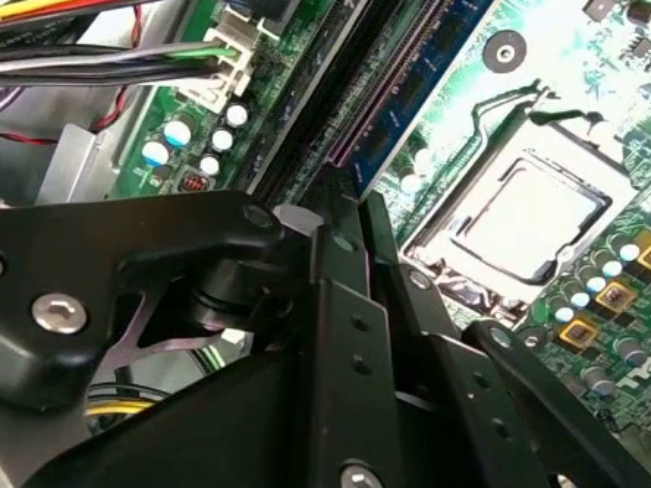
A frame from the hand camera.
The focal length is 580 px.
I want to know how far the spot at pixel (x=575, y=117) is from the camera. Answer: Close to 171mm.
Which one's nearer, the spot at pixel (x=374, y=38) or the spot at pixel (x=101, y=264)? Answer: Closer: the spot at pixel (x=101, y=264)
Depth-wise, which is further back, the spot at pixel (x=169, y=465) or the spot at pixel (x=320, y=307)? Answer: The spot at pixel (x=320, y=307) is the farther one.
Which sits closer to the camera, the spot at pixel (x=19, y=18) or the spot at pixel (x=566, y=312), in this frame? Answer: The spot at pixel (x=19, y=18), by the look of it.
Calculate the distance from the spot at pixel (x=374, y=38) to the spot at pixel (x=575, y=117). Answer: About 64mm apart.
